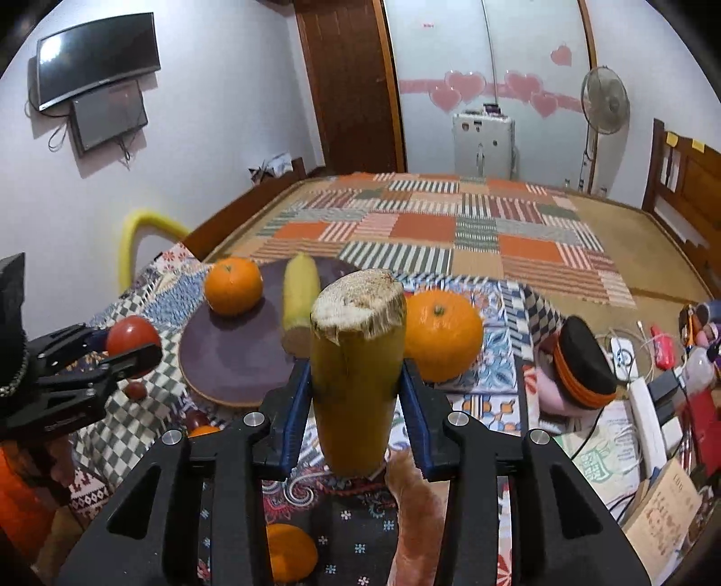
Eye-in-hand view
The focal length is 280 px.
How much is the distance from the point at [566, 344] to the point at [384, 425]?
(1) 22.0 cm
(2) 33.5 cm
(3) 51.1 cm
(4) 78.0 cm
2
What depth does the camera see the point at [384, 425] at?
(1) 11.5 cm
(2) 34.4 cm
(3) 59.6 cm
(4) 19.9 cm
1
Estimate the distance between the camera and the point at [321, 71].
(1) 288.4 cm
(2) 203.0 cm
2
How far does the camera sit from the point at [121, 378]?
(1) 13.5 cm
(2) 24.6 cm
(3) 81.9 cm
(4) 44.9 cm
1
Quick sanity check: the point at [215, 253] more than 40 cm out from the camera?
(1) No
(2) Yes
2
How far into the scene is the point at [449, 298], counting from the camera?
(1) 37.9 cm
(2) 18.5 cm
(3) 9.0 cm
2
